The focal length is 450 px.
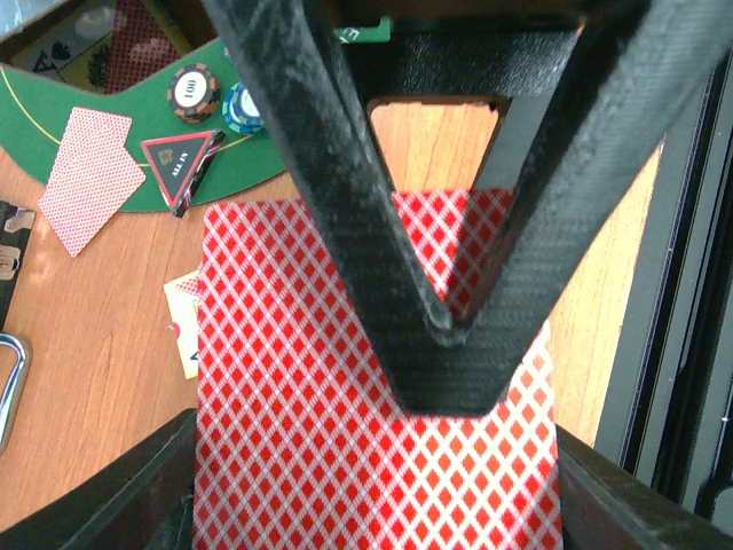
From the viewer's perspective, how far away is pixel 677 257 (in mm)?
242

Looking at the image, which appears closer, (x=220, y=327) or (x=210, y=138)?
(x=220, y=327)

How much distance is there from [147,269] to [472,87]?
0.952 feet

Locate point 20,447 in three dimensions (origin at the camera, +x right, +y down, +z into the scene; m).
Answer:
(-0.263, 0.131, 0.341)

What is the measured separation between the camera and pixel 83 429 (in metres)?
0.326

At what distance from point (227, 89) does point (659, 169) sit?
11.08 inches

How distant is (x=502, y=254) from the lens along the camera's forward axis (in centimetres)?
6.2

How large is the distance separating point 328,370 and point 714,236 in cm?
25.5

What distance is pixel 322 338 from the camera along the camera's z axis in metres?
0.080

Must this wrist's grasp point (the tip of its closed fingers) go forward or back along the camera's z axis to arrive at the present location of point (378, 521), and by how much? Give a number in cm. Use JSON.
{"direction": "back", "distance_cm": 2.0}

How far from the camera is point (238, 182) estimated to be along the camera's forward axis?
31.2 cm

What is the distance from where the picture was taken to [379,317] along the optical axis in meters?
0.064

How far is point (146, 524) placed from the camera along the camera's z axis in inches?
2.51

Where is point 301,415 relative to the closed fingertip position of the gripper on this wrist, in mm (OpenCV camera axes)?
(-11, -10, -17)

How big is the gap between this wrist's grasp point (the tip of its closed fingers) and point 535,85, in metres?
0.089

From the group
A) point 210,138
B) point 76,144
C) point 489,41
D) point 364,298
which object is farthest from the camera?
point 76,144

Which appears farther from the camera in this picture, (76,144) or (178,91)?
(76,144)

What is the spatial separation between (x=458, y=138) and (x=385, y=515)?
240 mm

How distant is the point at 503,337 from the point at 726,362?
23.4cm

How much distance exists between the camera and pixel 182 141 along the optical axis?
31.6 centimetres

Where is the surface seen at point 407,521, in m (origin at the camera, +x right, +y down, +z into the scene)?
(0.008, 0.041, 0.074)

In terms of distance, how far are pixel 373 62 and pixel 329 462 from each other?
8.7 cm

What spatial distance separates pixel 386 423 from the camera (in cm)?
7.7

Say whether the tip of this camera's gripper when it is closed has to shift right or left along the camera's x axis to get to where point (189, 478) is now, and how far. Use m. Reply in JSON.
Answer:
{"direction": "left", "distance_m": 0.031}

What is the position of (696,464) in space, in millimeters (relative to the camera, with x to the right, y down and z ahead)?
(169, 95, 224)

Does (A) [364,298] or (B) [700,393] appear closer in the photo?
(A) [364,298]

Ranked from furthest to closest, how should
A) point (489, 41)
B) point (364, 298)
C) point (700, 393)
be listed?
point (700, 393)
point (489, 41)
point (364, 298)
